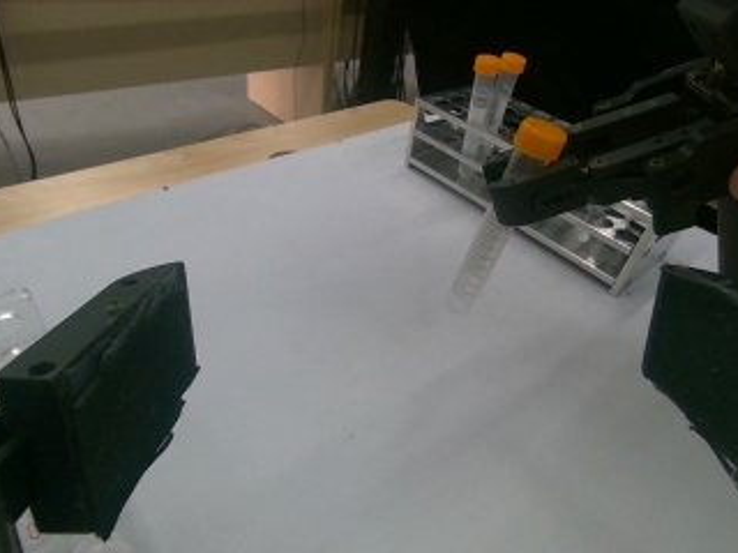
far object the spot at pixel (568, 203) vs the spot at pixel (217, 127) ... The spot at pixel (217, 127).
range the spot at pixel (273, 487) to the spot at pixel (568, 203) ... 0.19 meters.
estimated depth of the spot at pixel (307, 47) ... 1.69 meters.
3D distance between the spot at pixel (379, 254) and the spot at pixel (144, 93) ... 2.30 meters.
the spot at pixel (144, 93) observed depth ... 2.28 meters.
the spot at pixel (167, 137) depth estimate ... 1.97 meters.
depth order the spot at pixel (273, 487) vs the spot at pixel (379, 254) - farther ... The spot at pixel (379, 254).
